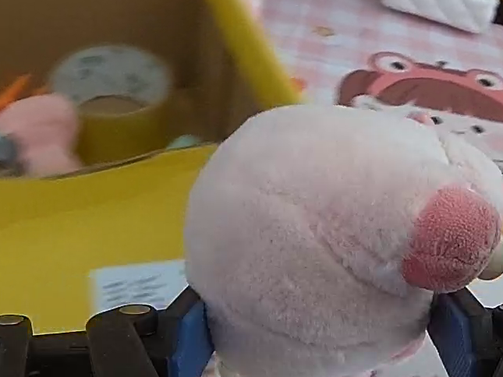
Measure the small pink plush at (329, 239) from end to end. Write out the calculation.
True size ≈ 5.6 cm
Opposite edges: (222, 144), (426, 324)
Size in the image = √((426 - 222)² + (324 - 144)²) = 272 px
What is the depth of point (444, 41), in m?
0.58
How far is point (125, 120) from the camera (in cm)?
31.8
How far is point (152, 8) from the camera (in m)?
0.37
